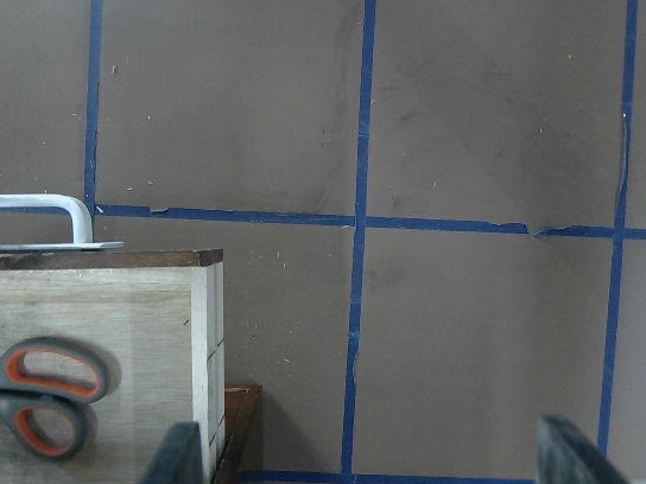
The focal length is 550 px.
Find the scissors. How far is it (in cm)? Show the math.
Pixel: (25, 397)
Edge pixels: (4, 421), (57, 338)
Apparent size = √((57 − 4)² + (421 − 338)²) = 98 px
True size ≈ 6.3 cm
Distance = focal length × true size ÷ apparent size = 550 × 6.3 ÷ 98 = 35.4 cm
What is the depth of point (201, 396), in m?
0.32
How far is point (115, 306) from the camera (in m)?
0.34
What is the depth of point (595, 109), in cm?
49.7
